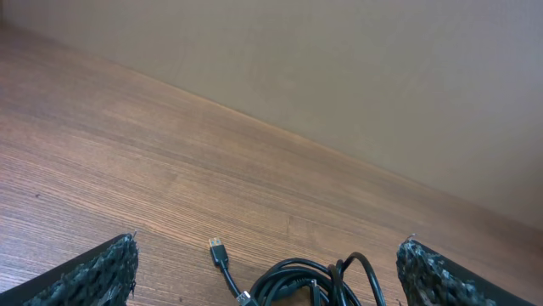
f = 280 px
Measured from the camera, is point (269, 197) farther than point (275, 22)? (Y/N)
N

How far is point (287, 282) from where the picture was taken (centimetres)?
about 26.5 centimeters

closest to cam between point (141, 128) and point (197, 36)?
point (141, 128)

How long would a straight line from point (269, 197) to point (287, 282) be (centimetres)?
about 15.2 centimeters

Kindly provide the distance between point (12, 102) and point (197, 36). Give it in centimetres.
about 31.9 centimeters

